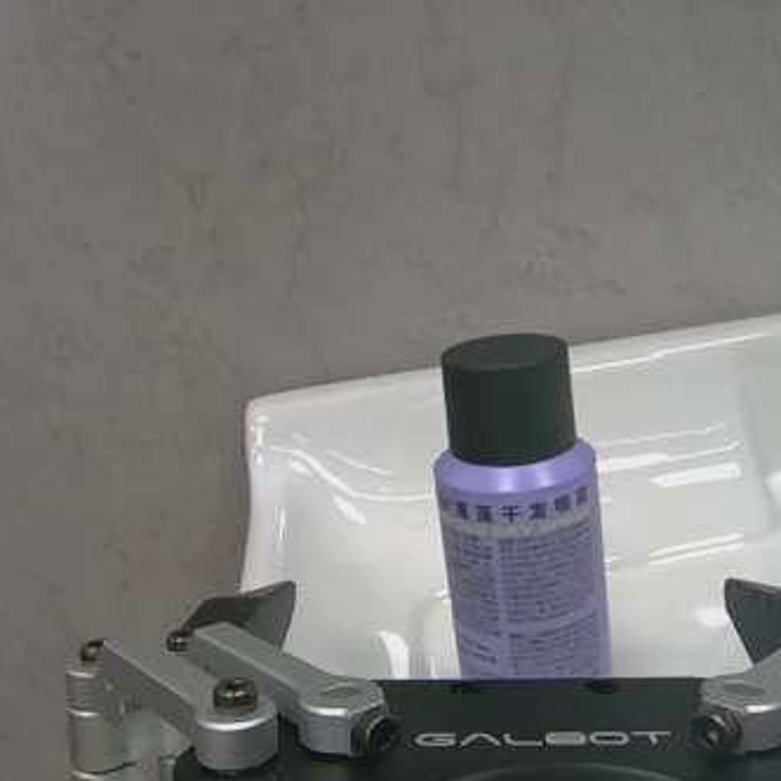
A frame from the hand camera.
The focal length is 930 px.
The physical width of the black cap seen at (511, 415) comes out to 3 cm.
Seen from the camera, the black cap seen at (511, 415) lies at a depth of 22 cm.
